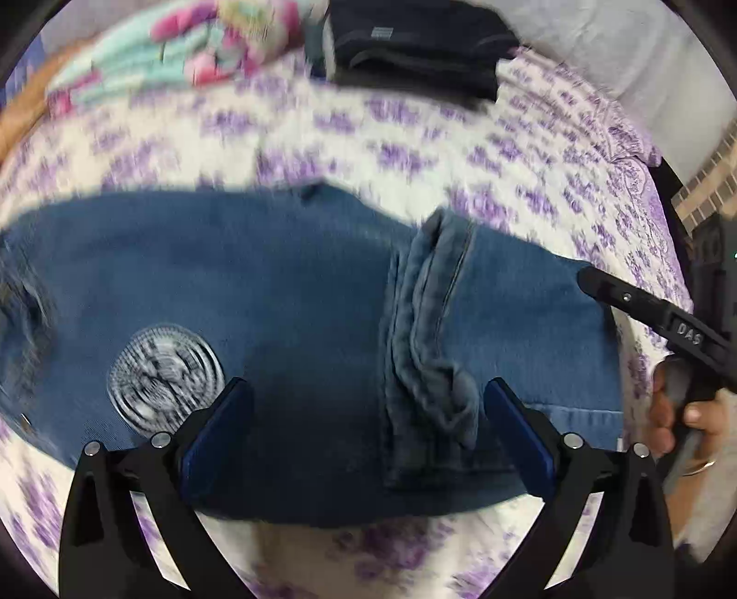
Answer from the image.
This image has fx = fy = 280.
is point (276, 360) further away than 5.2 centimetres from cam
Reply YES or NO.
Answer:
YES
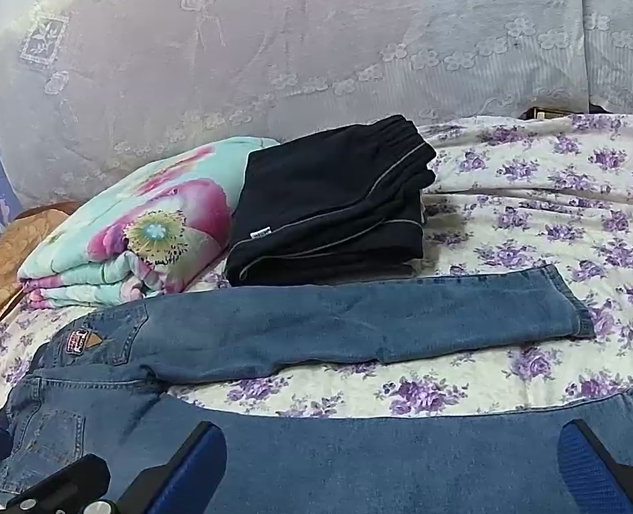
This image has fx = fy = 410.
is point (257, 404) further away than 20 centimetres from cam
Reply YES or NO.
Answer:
YES
